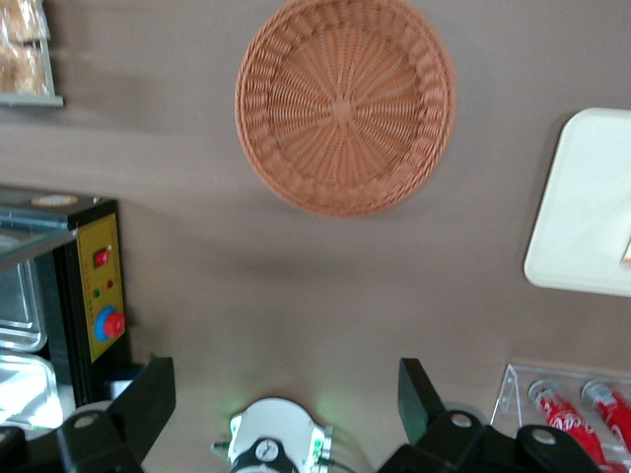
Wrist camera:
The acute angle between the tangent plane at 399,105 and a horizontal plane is 2°.
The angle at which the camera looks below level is 71°.
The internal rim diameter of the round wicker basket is 27.8 cm.
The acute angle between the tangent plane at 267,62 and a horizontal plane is 57°.
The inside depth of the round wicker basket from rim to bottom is 4.8 cm.
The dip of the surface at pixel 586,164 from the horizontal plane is 1°.
